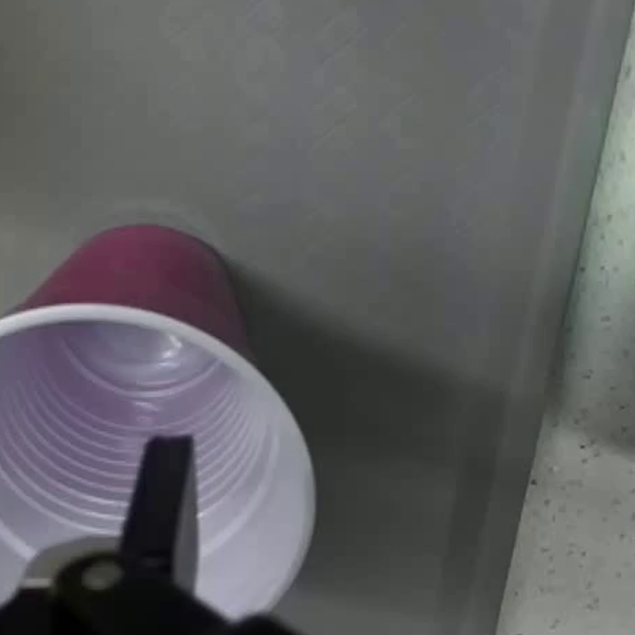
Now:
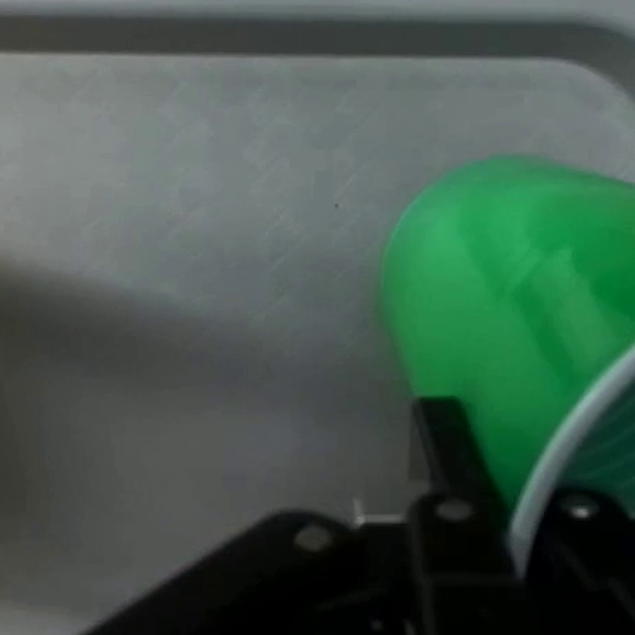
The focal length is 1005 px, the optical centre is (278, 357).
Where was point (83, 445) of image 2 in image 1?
[2, 41]
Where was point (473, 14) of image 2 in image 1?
out of view
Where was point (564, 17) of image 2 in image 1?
out of view
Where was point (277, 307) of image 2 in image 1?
out of view
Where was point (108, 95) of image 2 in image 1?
out of view
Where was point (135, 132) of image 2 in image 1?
out of view
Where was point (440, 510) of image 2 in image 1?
on the gripper
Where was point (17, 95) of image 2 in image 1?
out of view
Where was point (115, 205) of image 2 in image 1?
out of view
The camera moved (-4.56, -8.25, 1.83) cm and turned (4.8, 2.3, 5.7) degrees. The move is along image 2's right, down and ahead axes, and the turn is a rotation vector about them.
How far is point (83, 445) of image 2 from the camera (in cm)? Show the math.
Match in image 1: (2, 41)
Lens distortion: small
With the camera's turn undone = (2, 41) rotated by (-4.8, -2.3, -5.7) degrees = (-61, 158)
Disparity in y = 158 − 445 = -287 px
Pixels from centre = 158 − 357 = -199 px
Depth = (focal length × move down − pixels from centre × move ahead) ÷ disparity = (1005 × (-8.25) − (-199) × 1.83) ÷ (-287) = (-8291.25 − (-364.17)) ÷ (-287) = -7927.08 ÷ (-287) = 27.6 cm
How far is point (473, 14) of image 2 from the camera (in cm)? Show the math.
Match in image 1: out of view, so can't triangulate
Depth ≈ 23.8 cm
